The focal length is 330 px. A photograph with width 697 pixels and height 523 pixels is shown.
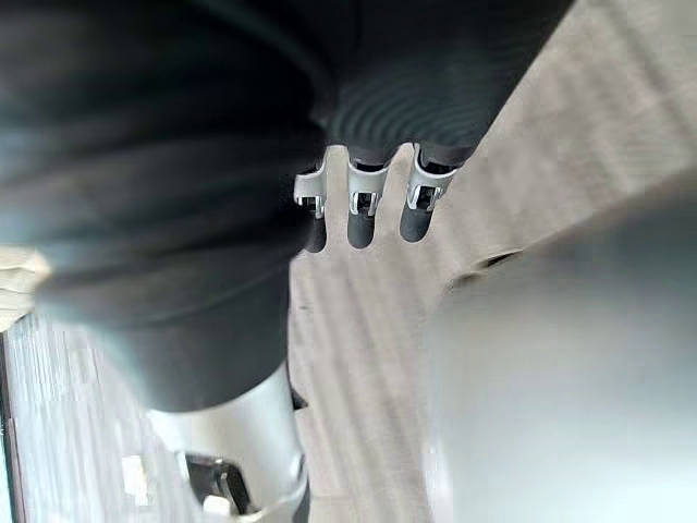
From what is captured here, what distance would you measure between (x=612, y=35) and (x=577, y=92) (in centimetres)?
8.5

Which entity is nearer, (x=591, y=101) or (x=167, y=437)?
(x=167, y=437)

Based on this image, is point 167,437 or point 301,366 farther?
point 301,366

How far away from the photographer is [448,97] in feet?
0.235

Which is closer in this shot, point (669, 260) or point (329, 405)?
point (669, 260)

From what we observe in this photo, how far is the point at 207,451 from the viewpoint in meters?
0.064

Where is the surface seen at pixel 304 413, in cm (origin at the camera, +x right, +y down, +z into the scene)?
(-8.2, 30.7, 73.0)

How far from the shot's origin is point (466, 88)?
0.230ft

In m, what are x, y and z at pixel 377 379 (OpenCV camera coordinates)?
(0.070, 0.204, 0.641)

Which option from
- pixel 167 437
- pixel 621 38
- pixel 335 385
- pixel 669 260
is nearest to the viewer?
pixel 167 437

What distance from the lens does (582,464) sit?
0.151 m

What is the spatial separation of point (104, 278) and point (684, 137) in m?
0.627

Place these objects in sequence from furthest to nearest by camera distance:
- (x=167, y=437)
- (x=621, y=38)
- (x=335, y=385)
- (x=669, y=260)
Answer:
(x=335, y=385) > (x=621, y=38) > (x=669, y=260) > (x=167, y=437)

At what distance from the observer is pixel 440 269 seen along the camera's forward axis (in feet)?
1.888

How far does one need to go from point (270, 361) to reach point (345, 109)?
55 mm

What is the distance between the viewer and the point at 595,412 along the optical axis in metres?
0.147

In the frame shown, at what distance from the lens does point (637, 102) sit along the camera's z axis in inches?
17.32

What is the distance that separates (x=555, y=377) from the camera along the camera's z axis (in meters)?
0.158

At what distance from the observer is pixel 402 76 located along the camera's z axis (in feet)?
0.208

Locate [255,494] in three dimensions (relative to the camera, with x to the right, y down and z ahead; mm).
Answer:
(-18, 46, 69)

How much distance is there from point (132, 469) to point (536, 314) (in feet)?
4.445

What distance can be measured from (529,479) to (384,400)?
48.6 cm
